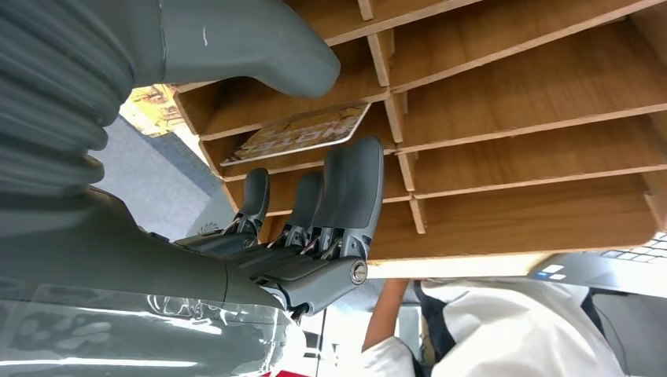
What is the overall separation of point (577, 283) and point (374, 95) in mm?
519

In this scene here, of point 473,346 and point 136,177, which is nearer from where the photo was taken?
point 473,346

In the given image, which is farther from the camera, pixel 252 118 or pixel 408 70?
pixel 252 118

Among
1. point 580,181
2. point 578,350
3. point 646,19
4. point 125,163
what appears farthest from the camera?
point 125,163

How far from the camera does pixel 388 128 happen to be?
6.32 inches

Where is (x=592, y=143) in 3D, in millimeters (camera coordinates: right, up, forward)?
(105, 18, 141)

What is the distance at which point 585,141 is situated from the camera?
0.469 ft

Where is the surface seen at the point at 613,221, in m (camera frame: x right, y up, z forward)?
(0.119, -0.015, 0.148)

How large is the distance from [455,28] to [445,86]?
2.7 cm

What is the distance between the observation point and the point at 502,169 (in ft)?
0.502

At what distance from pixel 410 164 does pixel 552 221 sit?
6.9 centimetres

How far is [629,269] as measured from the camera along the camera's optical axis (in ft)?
1.411

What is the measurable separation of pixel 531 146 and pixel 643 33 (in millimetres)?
56

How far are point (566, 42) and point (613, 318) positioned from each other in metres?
2.454

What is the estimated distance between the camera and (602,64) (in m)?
0.133

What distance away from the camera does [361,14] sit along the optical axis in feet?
0.421

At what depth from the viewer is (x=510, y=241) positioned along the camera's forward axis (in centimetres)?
16.3

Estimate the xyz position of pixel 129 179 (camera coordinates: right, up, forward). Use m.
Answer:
(-1.106, 0.042, 1.895)

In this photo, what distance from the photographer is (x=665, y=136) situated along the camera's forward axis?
0.129m

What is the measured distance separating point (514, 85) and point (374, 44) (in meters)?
0.062

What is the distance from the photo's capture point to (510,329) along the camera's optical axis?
69.2cm

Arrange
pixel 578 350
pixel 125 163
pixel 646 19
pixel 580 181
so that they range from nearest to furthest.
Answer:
1. pixel 646 19
2. pixel 580 181
3. pixel 578 350
4. pixel 125 163

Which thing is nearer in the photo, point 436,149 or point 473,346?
point 436,149
